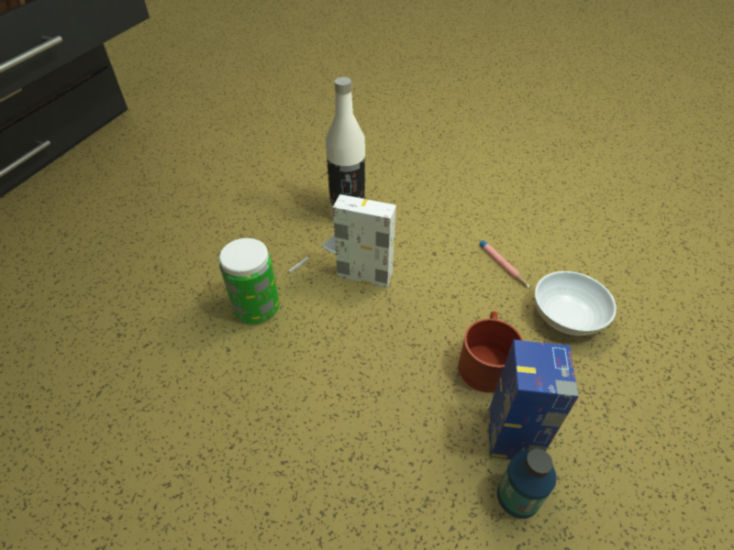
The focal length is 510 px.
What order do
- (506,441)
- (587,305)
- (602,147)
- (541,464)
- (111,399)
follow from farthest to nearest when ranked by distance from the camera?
(602,147)
(587,305)
(111,399)
(506,441)
(541,464)

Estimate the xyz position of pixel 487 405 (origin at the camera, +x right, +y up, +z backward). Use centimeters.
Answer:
(18.8, -20.4, -78.9)

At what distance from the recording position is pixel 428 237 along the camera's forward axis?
1052 mm

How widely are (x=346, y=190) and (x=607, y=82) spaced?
3.284ft

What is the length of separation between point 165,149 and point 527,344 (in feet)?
3.398

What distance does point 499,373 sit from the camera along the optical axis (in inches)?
30.03

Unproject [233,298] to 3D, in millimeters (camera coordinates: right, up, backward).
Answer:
(-225, -39, -852)

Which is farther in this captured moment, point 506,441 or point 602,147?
point 602,147

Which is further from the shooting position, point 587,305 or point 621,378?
point 587,305

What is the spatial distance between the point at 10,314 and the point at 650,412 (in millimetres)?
1099

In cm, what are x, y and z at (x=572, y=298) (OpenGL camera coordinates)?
(37.9, -4.3, -92.9)

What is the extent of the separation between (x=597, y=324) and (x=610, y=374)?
0.091m

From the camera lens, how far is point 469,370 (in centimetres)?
79.0

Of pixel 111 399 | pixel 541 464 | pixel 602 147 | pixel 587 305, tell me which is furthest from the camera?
pixel 602 147

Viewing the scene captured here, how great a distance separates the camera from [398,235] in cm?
105.8

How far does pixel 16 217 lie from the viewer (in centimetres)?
109.7

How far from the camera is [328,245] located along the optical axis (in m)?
1.036

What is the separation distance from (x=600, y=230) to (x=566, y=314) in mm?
266

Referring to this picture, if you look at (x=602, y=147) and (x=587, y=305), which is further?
(x=602, y=147)

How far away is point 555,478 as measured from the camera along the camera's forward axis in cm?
62.7

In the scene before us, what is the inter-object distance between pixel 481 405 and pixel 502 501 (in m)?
0.150

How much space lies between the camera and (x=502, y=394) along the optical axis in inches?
26.93

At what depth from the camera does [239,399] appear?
2.616ft
